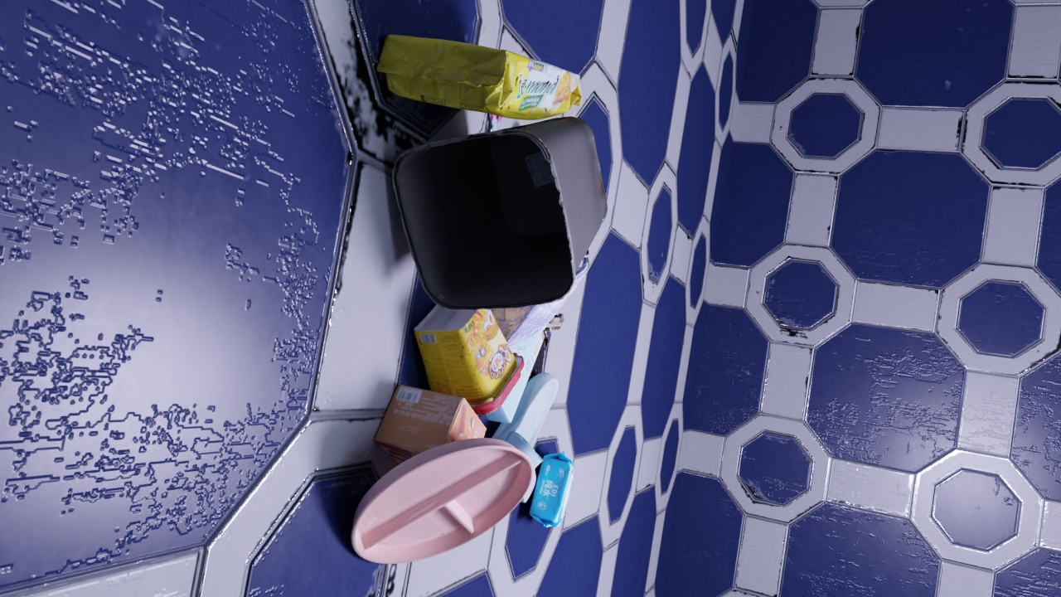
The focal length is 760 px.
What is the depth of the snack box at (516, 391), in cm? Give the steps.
Edge pixels: (544, 331), (494, 422)
Physical size ≈ 16.0 cm
Size in pixels = √((544 - 494)² + (422 - 331)²) = 104 px
Depth = focal length · physical size / size in pixels = 760 · 16.0 / 104 = 116.9 cm
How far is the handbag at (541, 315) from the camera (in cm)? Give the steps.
Edge pixels: (495, 318), (591, 262)
Physical size ≈ 15.6 cm
Size in pixels = √((591 - 495)² + (318 - 262)²) = 111 px
Depth = focal length · physical size / size in pixels = 760 · 15.6 / 111 = 106.8 cm
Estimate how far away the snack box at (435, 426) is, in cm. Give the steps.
Edge pixels: (377, 430), (486, 430)
Physical size ≈ 13.5 cm
Size in pixels = 486 - 377 = 109 px
Depth = focal length · physical size / size in pixels = 760 · 13.5 / 109 = 94.1 cm
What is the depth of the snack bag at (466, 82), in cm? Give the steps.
Edge pixels: (378, 62), (580, 98)
Physical size ≈ 23.9 cm
Size in pixels = √((580 - 378)² + (98 - 62)²) = 205 px
Depth = focal length · physical size / size in pixels = 760 · 23.9 / 205 = 88.6 cm
